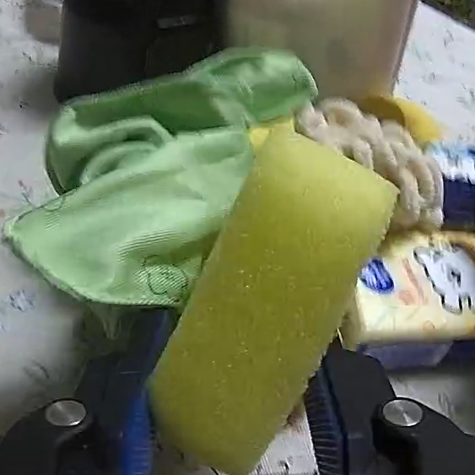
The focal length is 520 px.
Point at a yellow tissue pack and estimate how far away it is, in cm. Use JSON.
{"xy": [434, 299], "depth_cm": 17.2}
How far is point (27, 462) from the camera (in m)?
0.062
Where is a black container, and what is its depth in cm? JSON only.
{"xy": [138, 17], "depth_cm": 22.7}
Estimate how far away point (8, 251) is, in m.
0.187
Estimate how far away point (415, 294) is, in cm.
17.1
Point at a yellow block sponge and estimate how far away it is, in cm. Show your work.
Location: (265, 310)
Endpoints: (201, 275), (332, 337)
Size in pixels = sqrt((332 - 201)^2 + (337 - 275)^2) = 145 px
Real size ≈ 2.4 cm
Distance = focal length * real size / size in pixels = 520 * 2.4 / 145 = 8.6 cm
